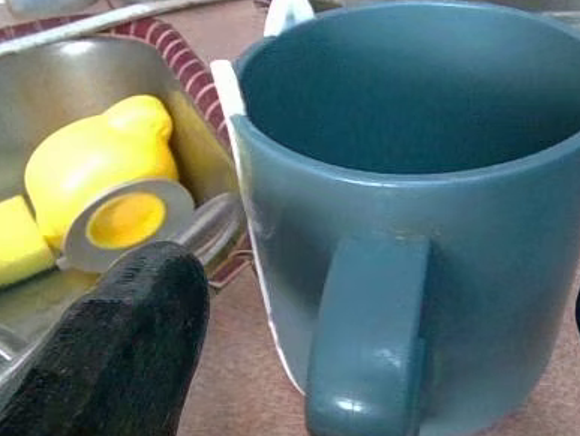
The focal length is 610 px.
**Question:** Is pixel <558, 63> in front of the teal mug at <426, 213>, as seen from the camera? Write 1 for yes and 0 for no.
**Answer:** 0

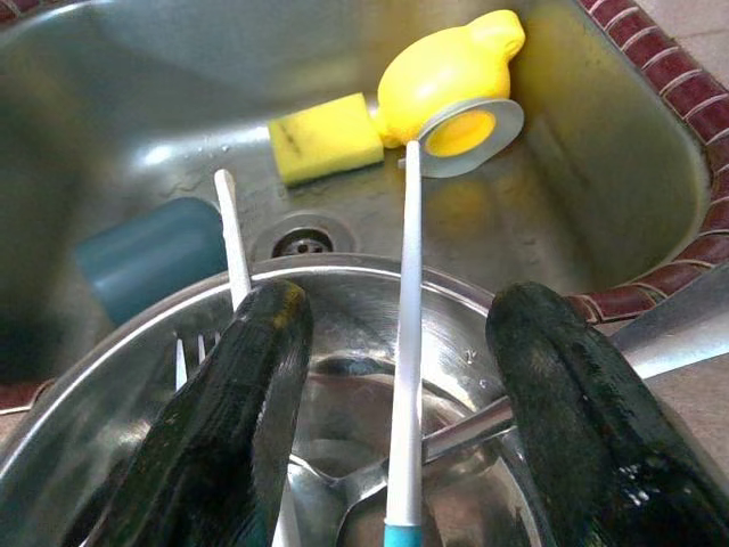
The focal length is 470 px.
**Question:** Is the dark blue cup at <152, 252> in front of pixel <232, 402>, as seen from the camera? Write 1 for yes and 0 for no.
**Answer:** 0

